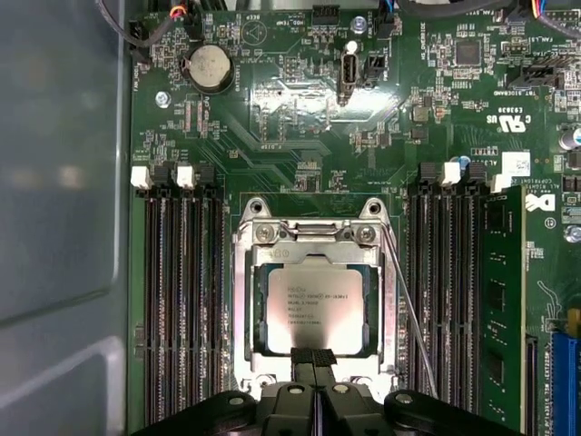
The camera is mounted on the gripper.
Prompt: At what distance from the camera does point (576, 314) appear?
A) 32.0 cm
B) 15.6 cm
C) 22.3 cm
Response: B) 15.6 cm

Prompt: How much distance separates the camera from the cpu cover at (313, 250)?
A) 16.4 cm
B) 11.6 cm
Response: A) 16.4 cm

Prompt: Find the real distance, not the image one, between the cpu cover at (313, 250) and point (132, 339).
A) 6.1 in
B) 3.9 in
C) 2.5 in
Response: B) 3.9 in

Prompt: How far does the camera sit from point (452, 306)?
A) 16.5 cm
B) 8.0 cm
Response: A) 16.5 cm

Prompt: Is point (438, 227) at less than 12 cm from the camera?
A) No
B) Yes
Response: A) No

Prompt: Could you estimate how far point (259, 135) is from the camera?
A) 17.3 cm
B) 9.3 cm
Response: A) 17.3 cm

